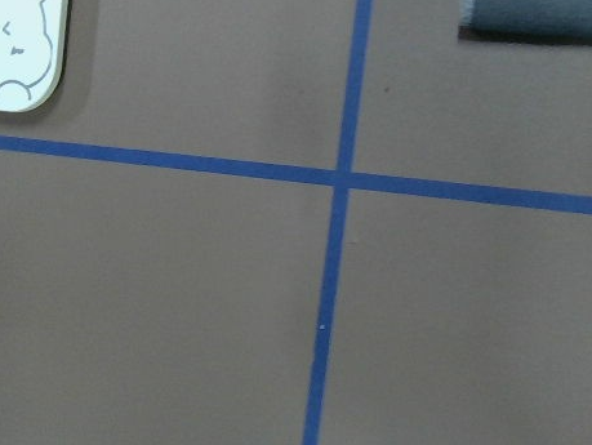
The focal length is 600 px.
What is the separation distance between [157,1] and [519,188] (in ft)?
0.865

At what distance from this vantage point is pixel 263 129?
38.3 cm

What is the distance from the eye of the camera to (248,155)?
0.386 metres

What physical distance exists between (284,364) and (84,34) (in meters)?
0.264

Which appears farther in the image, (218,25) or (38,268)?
(38,268)

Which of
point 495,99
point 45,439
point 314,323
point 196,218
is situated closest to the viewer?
point 495,99

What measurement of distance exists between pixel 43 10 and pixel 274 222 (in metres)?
0.226

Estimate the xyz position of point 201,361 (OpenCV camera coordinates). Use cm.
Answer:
(-6.2, 9.1, 39.2)

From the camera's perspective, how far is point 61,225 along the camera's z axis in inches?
16.75

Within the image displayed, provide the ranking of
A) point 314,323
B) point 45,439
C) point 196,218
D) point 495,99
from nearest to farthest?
point 495,99, point 314,323, point 196,218, point 45,439

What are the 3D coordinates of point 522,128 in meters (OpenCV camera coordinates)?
(0.130, -0.054, 0.337)

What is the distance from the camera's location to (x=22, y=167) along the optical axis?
1.430 ft

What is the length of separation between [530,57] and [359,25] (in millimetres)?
103

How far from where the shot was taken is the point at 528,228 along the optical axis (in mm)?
335

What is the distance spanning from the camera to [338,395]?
0.365m

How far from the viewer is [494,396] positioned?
338 millimetres

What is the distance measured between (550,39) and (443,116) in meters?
0.072

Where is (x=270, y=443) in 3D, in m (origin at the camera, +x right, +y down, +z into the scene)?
(-0.016, 0.140, 0.377)

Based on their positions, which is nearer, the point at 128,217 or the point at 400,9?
the point at 400,9

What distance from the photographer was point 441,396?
0.347 metres

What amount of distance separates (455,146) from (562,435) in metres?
0.176

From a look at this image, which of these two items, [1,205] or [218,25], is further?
[1,205]

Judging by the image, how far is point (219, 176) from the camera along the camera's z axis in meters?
0.391
